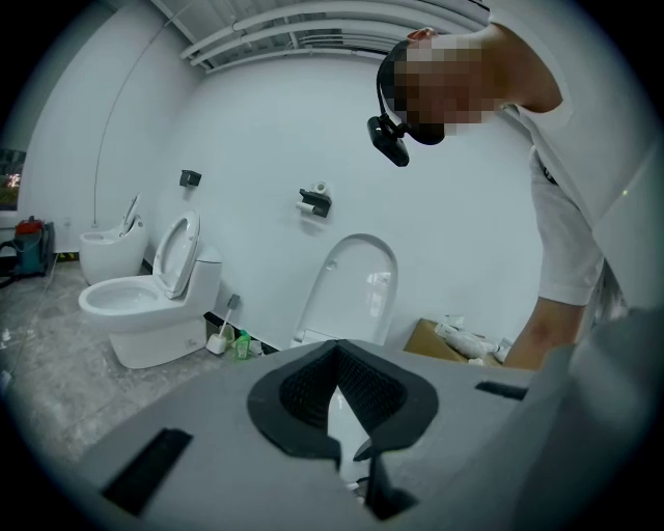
the point at (197, 330) to the point at (342, 118) dist (cm): 164.9
more remote of the point at (441, 332) and the point at (197, 330): point at (197, 330)
true distance the point at (327, 305) to the point at (468, 222) (cm): 96.5
depth reading for the point at (402, 205) (cm): 81.6
which nearer the point at (327, 305) or the point at (342, 118): point at (327, 305)
the point at (441, 332) to the point at (366, 246) straight line (cm): 56.5
the point at (468, 222) z-depth (cm): 76.8
